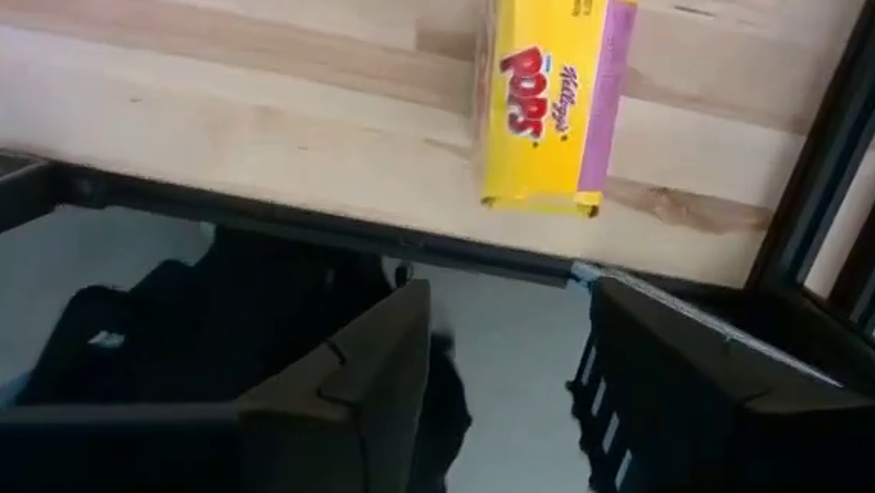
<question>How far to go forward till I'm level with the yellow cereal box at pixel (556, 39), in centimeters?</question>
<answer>approx. 5.1 centimeters</answer>
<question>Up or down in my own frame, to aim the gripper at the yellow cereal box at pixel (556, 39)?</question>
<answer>up</answer>
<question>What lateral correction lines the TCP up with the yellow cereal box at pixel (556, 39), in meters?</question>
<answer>right: 0.012 meters</answer>
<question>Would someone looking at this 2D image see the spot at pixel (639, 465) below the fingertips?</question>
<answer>yes</answer>
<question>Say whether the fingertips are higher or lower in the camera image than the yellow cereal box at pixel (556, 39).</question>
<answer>lower</answer>
